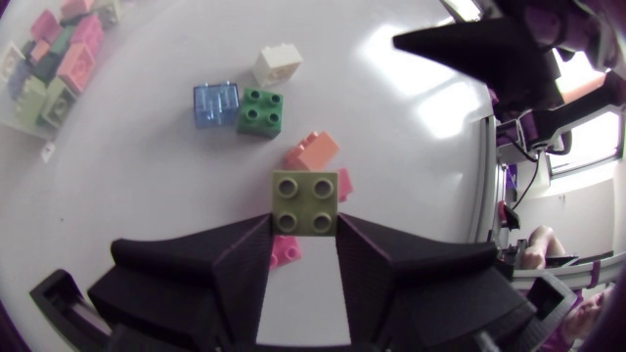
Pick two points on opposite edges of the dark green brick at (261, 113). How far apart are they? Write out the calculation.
Actual size ~ 3.2 cm
Edges: (239, 109), (281, 117)
Size in the image = sqrt((281 - 239)**2 + (117 - 109)**2) = 43 px
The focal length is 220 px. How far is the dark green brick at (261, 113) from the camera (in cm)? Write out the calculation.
Depth = focal length * actual size / size in the image = 220 * 3.2 / 43 = 16.4 cm
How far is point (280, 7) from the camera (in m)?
0.217
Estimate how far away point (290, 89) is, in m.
0.196
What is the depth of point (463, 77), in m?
0.401
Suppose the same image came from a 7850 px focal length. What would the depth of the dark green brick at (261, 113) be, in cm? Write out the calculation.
Depth = focal length * actual size / size in the image = 7850 * 3.2 / 43 = 584.2 cm
